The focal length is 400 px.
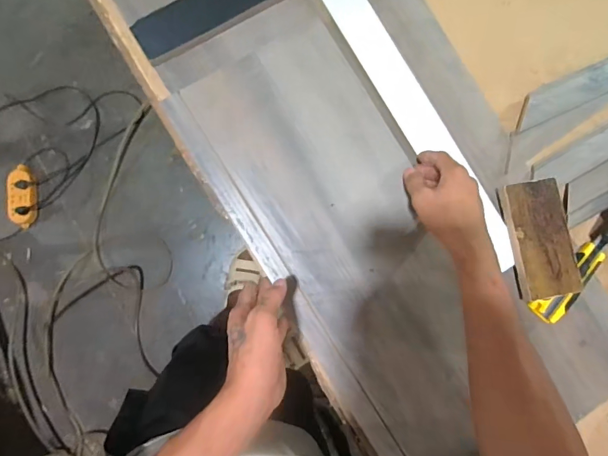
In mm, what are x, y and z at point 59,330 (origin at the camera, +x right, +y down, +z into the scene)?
(-757, 320, 1274)

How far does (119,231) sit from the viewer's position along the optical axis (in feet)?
4.347

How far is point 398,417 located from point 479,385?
0.503 feet

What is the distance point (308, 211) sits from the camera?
1.666 ft

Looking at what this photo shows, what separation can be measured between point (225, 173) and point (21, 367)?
1.179 metres

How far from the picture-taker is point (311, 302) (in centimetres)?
49.6

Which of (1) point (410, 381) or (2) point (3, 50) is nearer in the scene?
(1) point (410, 381)

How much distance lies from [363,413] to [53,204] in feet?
4.031

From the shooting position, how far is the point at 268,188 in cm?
50.6

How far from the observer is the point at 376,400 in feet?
1.612

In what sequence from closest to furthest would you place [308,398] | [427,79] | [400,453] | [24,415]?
[400,453], [427,79], [308,398], [24,415]

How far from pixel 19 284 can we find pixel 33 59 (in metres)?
0.719

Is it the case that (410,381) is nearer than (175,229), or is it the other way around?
(410,381)

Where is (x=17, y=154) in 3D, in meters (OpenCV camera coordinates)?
(-0.913, -0.233, 1.323)

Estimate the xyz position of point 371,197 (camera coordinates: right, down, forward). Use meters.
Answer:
(0.087, -0.039, 0.512)

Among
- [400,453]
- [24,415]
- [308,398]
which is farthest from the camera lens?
[24,415]

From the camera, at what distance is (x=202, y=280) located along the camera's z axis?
1.340 meters

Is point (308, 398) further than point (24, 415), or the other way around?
point (24, 415)

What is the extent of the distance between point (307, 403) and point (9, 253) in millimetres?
1121

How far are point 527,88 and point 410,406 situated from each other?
18.13 inches

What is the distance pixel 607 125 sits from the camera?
0.552 m

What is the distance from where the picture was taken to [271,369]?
1.163 feet

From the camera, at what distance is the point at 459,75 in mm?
542
